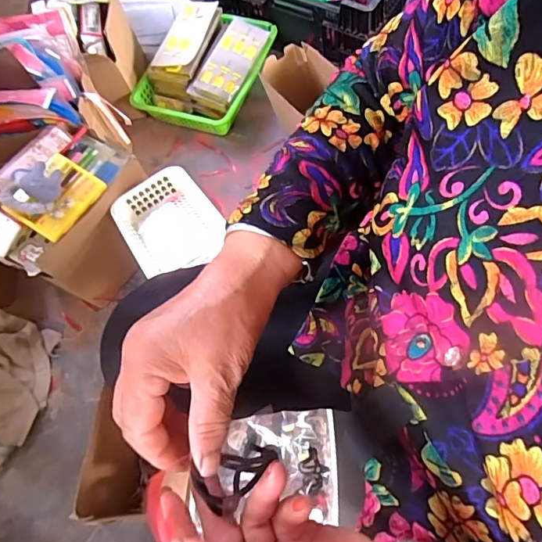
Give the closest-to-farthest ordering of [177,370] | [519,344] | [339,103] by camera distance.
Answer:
[519,344], [177,370], [339,103]

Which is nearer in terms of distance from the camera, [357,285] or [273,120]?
[357,285]

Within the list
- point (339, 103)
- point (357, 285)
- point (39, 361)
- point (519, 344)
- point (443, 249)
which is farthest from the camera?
point (39, 361)

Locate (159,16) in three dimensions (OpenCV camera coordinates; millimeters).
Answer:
(-281, -660, 1163)

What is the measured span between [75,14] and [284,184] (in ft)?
2.868

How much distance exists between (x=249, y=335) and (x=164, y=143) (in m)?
0.915

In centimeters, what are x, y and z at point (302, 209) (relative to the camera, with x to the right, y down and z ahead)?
(2.1, -3.9, 28.3)

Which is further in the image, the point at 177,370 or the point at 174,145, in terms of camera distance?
the point at 174,145

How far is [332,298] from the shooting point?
40.4 centimetres

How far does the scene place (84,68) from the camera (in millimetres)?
903

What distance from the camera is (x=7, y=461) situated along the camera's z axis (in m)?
0.829

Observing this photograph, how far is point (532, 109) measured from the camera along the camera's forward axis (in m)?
0.176

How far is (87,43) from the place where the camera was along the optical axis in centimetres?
92.7

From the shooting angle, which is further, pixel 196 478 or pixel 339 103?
pixel 339 103

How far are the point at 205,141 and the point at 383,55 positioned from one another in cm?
77.5

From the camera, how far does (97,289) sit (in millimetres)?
858

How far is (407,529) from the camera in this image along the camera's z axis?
34.6 cm

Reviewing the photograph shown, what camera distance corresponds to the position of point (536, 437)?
0.185m

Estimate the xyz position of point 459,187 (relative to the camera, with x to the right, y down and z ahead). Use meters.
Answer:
(0.095, -0.042, 0.213)

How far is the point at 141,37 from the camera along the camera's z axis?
122.1cm

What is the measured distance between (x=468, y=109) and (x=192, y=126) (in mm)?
907

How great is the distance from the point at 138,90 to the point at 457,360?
101.0 centimetres

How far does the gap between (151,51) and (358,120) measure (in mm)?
1104
